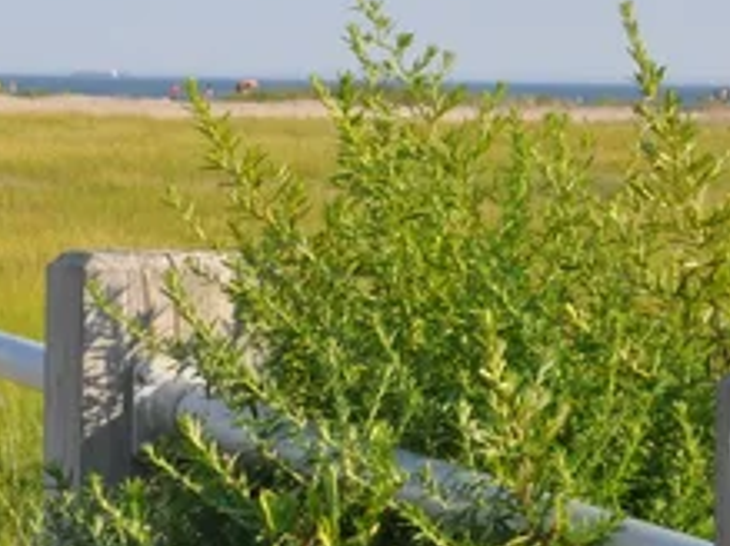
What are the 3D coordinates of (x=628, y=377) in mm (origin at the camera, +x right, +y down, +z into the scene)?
(188, 75, 2262)

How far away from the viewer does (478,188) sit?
263 centimetres

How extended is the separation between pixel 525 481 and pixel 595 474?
7.0 inches

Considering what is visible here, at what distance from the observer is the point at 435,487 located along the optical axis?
212cm

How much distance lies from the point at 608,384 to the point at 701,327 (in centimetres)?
25

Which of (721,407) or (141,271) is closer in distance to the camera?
(721,407)

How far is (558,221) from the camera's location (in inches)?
98.8

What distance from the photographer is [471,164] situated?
2.64m

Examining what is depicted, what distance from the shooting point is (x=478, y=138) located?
8.83 feet

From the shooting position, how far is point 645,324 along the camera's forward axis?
239 cm

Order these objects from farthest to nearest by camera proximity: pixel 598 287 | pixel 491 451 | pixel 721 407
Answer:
1. pixel 598 287
2. pixel 491 451
3. pixel 721 407

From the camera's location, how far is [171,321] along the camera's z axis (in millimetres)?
2803

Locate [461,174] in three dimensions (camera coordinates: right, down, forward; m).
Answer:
(0.08, -0.08, 2.61)

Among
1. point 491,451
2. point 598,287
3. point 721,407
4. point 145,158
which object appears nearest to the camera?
point 721,407

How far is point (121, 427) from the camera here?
2.83m

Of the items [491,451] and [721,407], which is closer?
[721,407]

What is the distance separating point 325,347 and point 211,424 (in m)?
0.20

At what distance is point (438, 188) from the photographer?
2.57 meters

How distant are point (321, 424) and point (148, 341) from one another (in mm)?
526

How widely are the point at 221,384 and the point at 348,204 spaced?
0.73ft

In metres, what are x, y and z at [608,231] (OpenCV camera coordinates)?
(0.19, -0.03, 2.48)

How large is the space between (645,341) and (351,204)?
0.35 meters

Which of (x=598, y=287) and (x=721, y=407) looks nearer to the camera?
(x=721, y=407)
